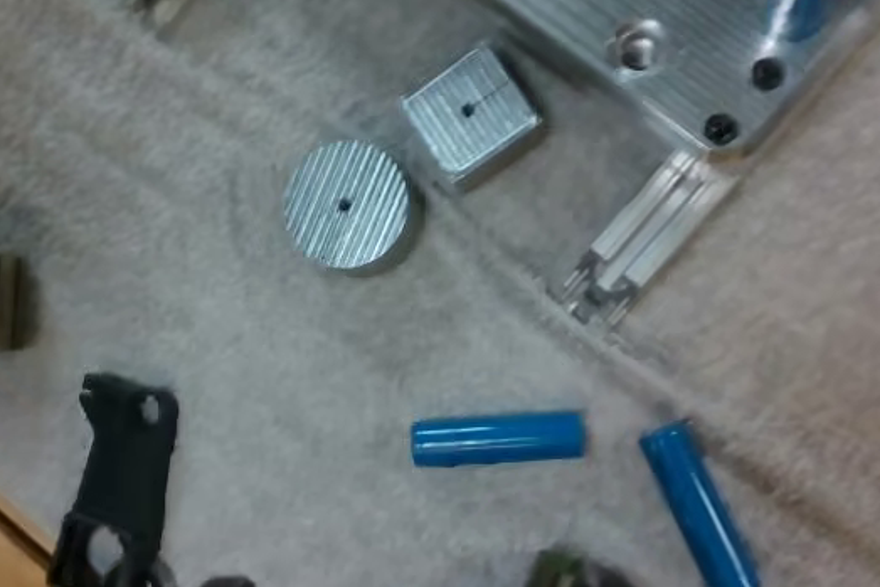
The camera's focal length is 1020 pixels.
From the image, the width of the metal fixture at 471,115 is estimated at 39 mm.
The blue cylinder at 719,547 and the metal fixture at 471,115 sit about 180 mm from each other.
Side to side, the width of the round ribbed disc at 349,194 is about 49 mm.
